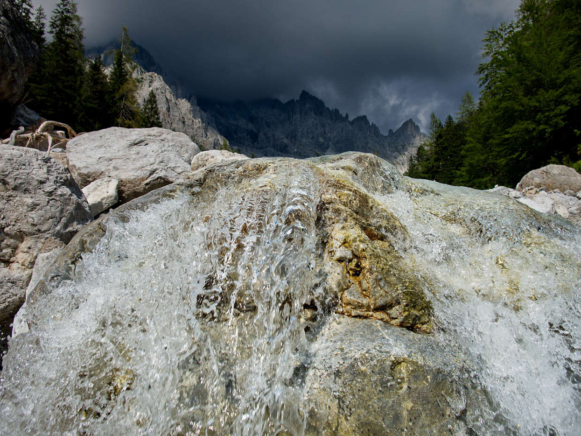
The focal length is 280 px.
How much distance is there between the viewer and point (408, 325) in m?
2.96

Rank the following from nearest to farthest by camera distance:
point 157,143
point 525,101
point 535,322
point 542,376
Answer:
point 542,376 < point 535,322 < point 157,143 < point 525,101

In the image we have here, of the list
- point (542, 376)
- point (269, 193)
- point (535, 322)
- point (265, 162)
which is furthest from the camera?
point (265, 162)

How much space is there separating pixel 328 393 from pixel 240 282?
1541 millimetres

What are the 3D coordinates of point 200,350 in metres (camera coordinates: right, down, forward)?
(-0.93, 1.38, 2.99)

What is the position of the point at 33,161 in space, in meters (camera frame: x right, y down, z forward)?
(-4.32, -0.96, 5.02)

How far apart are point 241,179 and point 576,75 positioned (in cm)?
1687

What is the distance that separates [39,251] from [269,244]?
382 centimetres

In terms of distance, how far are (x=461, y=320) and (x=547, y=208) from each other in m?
6.97

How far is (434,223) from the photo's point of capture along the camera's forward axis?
4.55 m

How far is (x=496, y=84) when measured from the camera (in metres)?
15.1

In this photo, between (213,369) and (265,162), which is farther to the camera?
(265,162)

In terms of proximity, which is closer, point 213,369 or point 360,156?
point 213,369

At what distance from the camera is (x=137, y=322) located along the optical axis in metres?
3.22

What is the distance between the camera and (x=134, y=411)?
8.85 feet

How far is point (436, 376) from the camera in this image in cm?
239

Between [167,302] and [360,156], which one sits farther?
[360,156]

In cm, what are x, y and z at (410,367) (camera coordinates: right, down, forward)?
(107, 133, 245)

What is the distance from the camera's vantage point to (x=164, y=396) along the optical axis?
2741 millimetres

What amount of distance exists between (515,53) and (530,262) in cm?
1549

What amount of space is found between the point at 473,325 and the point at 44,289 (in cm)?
499

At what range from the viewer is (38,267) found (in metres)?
4.54

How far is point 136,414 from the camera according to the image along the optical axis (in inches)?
106
